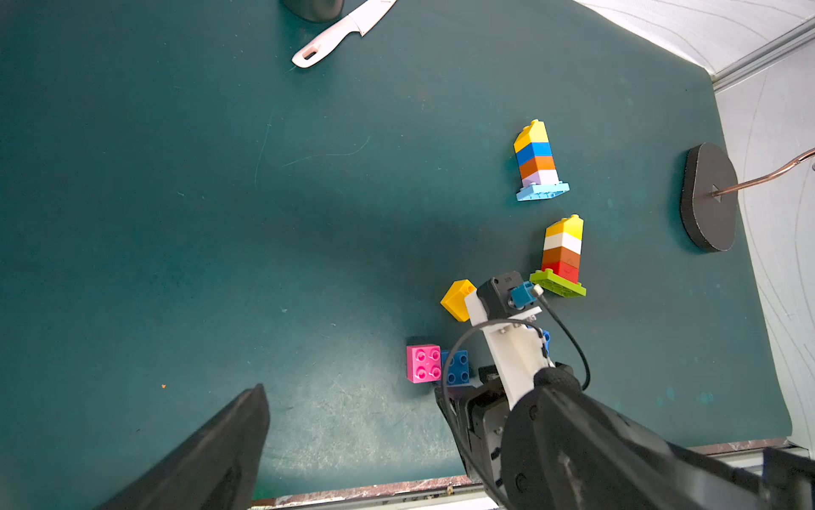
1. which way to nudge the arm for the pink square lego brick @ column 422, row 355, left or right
Right.
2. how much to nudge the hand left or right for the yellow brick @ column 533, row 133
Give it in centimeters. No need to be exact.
17 centimeters to the right.
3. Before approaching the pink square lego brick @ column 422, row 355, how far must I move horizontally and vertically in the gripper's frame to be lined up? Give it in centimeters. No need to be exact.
2 centimeters to the right / 14 centimeters down.
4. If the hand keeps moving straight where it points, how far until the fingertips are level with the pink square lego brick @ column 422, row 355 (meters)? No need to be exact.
0.15 meters.
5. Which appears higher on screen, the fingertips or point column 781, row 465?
The fingertips.
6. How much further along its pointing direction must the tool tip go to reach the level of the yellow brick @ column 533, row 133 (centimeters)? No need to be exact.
34 centimeters.
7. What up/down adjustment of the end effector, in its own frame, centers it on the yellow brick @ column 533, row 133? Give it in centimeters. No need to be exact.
4 centimeters up.
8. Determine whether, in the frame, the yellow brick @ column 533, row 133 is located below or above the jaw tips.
Above.
